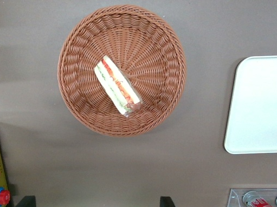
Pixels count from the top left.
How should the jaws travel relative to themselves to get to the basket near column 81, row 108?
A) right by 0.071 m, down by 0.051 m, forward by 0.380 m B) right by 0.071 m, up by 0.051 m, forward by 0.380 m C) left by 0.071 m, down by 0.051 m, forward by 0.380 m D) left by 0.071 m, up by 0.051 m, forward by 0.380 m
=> D
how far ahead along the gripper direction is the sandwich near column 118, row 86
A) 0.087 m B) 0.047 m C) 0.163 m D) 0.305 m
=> D
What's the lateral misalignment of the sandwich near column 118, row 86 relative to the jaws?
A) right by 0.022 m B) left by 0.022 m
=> A
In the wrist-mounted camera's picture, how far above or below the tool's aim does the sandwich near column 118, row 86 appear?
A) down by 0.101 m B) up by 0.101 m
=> B
